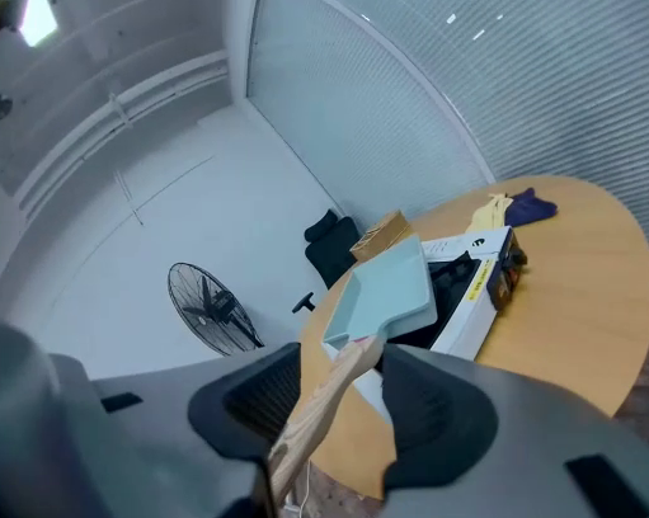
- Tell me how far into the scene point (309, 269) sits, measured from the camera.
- Approx. 1.60 m
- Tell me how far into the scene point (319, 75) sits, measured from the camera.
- Approx. 0.76 m
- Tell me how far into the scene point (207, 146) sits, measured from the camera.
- Approx. 1.44 m
